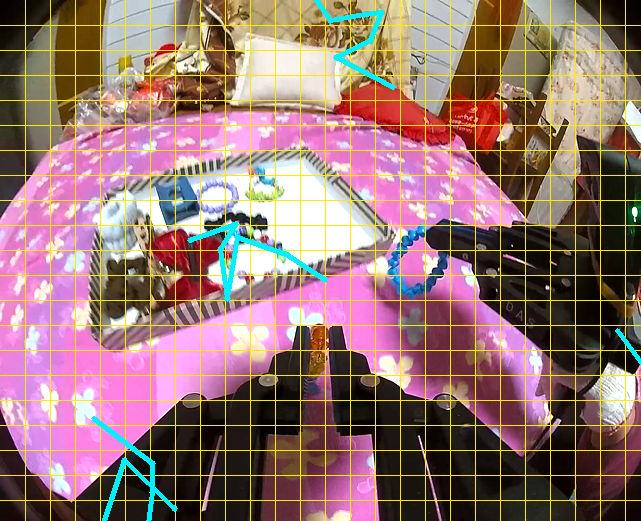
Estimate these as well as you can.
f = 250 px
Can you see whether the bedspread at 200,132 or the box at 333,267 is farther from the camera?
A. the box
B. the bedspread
B
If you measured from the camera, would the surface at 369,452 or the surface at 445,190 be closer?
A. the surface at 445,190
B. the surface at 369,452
B
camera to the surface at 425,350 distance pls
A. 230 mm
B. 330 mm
A
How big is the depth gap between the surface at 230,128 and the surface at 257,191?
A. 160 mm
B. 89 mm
A
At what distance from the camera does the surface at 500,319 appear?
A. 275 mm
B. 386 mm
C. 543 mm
A
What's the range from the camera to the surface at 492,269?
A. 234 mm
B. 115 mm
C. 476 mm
B
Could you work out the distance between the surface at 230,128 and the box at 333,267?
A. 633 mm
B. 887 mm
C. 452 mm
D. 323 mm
C
